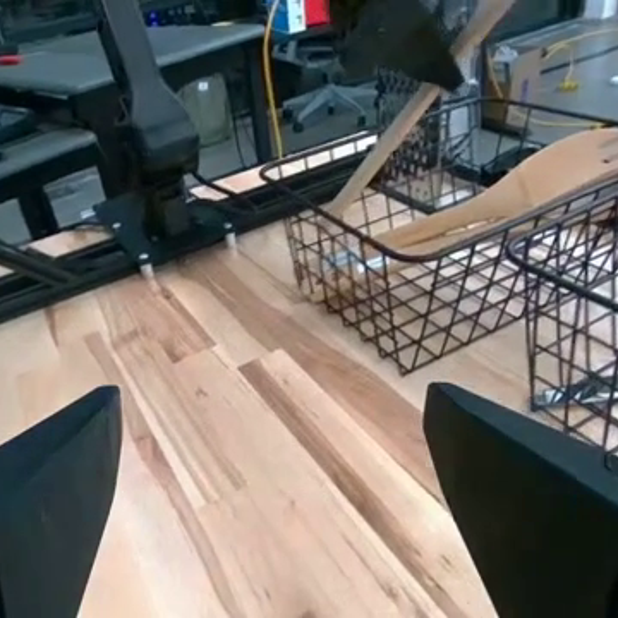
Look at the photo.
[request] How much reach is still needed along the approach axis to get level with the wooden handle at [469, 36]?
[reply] 31 cm
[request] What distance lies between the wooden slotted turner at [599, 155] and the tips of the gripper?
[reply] 45 cm
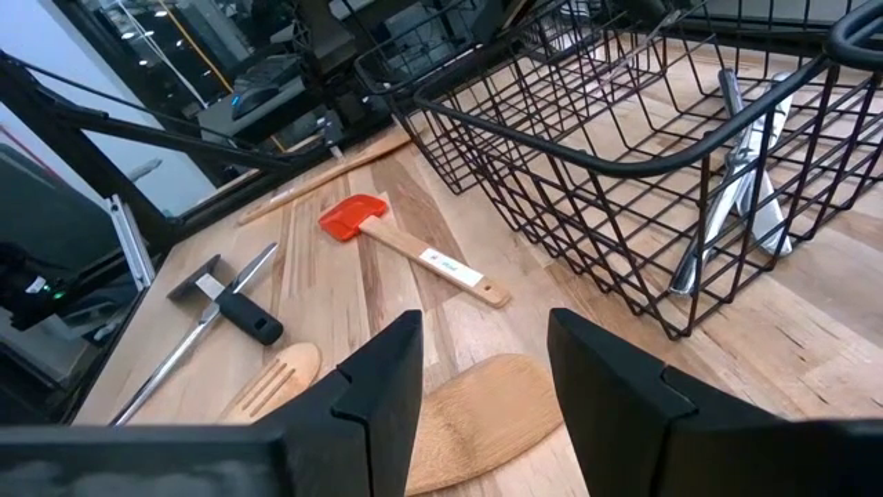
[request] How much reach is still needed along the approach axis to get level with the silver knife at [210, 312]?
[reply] 31 cm
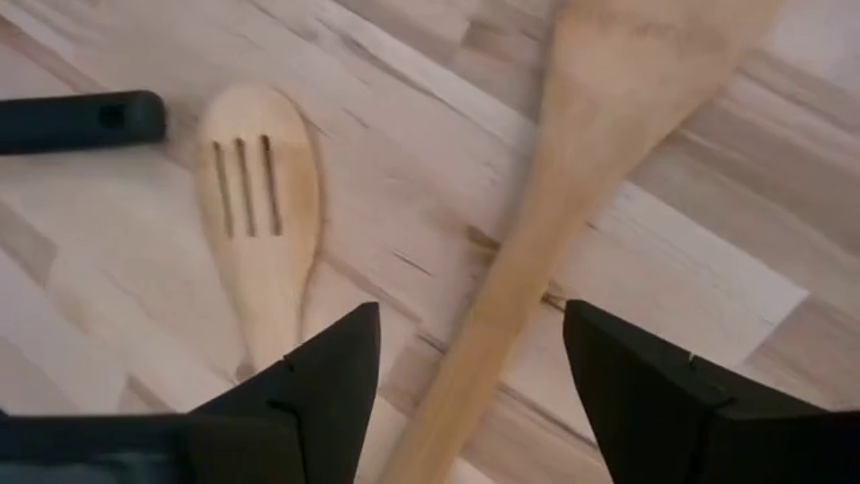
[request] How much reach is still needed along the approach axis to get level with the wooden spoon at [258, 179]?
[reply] 9 cm
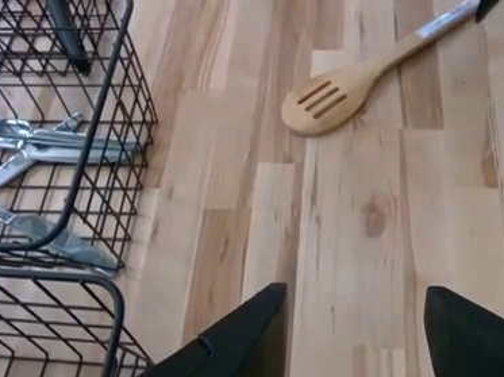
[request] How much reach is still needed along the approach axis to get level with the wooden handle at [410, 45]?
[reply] 41 cm
